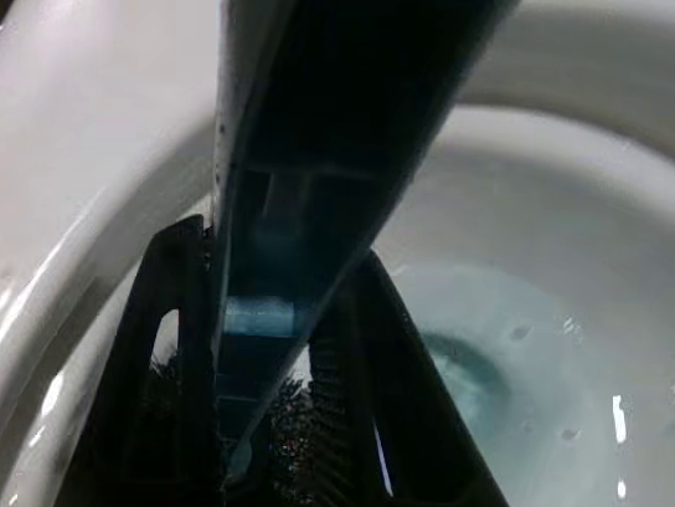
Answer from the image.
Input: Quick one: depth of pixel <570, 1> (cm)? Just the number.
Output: 23.5
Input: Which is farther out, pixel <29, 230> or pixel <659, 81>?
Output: pixel <659, 81>
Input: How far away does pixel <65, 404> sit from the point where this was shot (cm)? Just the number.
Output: 21.5
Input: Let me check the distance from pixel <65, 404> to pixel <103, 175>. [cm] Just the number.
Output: 6.9
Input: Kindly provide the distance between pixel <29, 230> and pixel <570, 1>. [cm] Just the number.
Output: 15.8
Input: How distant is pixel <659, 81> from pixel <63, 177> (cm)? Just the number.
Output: 17.4
